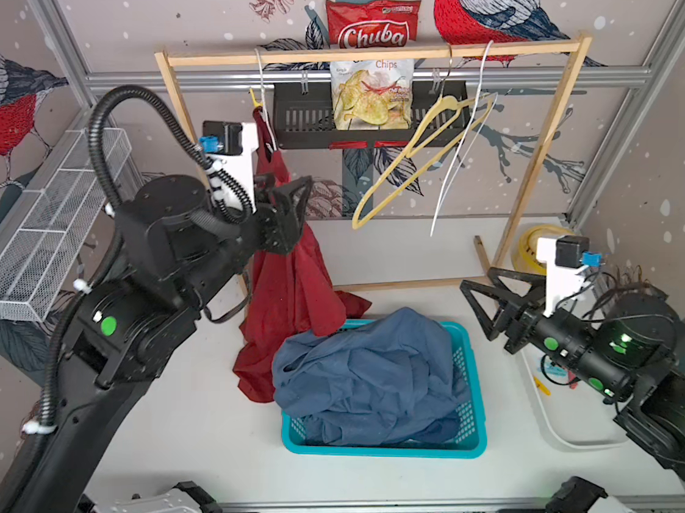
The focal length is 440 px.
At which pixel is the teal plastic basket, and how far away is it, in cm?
(469, 441), 79.3 cm
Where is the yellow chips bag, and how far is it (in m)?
(366, 94), 0.870 m
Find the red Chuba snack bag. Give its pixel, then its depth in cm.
(386, 22), 85.5 cm
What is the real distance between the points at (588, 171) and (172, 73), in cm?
103.2
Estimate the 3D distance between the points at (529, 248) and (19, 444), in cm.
115.1
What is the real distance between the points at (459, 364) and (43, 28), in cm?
102.7
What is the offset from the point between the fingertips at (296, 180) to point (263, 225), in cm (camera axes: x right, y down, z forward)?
-2.7, 6.1, -7.8
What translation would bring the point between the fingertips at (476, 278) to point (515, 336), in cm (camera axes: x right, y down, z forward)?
2.1, 6.3, -7.9
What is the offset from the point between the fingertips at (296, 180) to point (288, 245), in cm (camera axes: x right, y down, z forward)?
-0.1, 8.2, -7.5
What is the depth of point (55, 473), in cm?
35.8
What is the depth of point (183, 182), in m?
0.377
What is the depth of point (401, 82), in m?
0.873
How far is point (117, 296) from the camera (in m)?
0.377
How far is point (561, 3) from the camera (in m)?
0.871
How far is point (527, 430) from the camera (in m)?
0.881
